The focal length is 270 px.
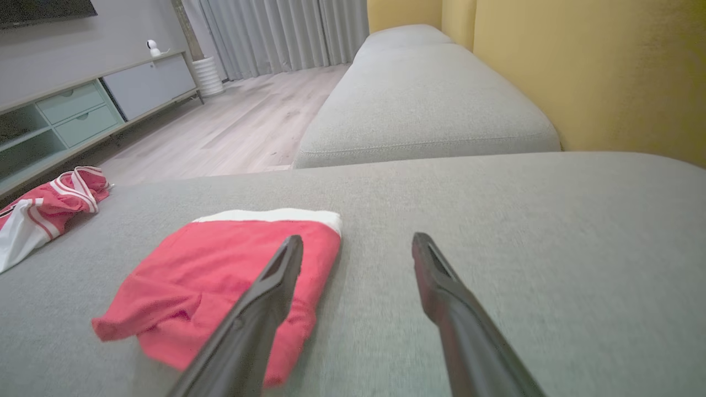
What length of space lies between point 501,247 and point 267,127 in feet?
6.094

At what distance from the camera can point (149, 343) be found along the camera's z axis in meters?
0.182

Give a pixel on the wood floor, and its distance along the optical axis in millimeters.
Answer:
(231, 127), 1958 millimeters

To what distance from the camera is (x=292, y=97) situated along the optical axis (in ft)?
7.821

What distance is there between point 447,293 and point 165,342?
0.190 m

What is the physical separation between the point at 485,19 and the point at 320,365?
136.9 centimetres

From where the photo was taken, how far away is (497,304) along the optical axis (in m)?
0.195

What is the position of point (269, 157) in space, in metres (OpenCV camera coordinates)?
(-0.439, -0.334, 1.427)

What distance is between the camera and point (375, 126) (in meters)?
0.576

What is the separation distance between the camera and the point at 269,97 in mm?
2512

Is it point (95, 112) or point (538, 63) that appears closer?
point (538, 63)

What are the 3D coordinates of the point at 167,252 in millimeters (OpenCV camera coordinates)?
(-164, 28, 237)

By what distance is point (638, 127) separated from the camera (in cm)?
40.5

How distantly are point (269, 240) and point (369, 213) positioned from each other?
0.110 m

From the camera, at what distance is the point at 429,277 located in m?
0.086

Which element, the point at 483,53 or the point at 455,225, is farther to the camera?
the point at 483,53

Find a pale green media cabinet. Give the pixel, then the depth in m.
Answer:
[67, 111], 1.584 m

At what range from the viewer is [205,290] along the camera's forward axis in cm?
20.0
